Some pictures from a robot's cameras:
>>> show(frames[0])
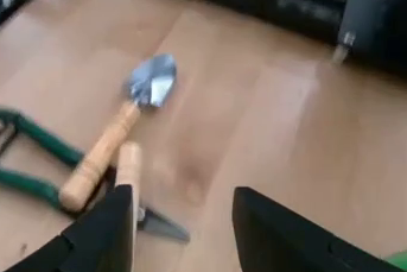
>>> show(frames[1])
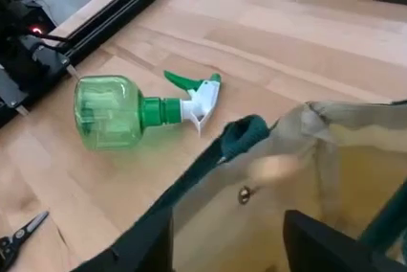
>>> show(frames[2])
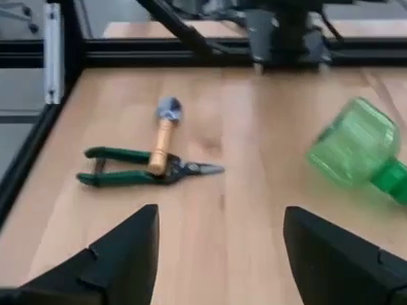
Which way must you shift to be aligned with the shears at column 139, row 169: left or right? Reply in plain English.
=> Compared with the jaws, the shears at column 139, row 169 is off to the left.
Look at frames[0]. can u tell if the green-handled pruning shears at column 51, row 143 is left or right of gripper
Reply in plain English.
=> Relative to the end effector, the green-handled pruning shears at column 51, row 143 falls on the left.
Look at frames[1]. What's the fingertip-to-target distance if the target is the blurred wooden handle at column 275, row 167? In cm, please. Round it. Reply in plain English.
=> From the end effector fingertips to the blurred wooden handle at column 275, row 167 it is 6 cm.
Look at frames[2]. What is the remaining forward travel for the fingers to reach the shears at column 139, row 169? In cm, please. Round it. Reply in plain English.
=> Looking down the gripper's axis, the fingertips are behind the shears at column 139, row 169 by 28 cm.
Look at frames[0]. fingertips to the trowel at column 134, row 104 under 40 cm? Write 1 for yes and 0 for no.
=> 1
